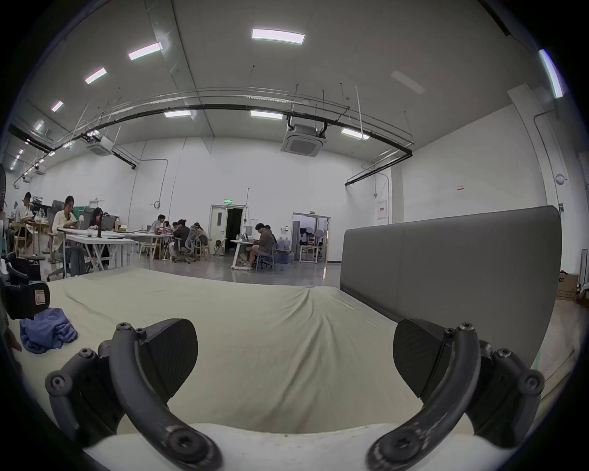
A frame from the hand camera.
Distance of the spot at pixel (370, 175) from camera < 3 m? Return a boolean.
false
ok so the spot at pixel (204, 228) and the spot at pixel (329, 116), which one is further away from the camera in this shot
spot at pixel (204, 228)
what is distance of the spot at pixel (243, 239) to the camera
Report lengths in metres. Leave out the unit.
4.63
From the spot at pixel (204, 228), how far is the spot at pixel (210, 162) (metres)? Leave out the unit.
2.95
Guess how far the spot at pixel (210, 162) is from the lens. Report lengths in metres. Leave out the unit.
6.69
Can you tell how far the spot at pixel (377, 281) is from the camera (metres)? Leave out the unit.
0.94
